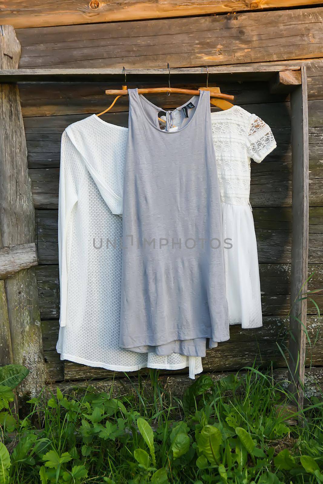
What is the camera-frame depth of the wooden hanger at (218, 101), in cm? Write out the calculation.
Edge pixels: (205, 66), (232, 106)
True span parallel to the image plane: about 24.5 cm
Span in the image = sqrt((232 - 205)^2 + (106 - 66)^2) = 48 px
Focal length: about 350 px
Distance = focal length * true span / span in the image = 350 * 24.5 / 48 = 178.6 cm
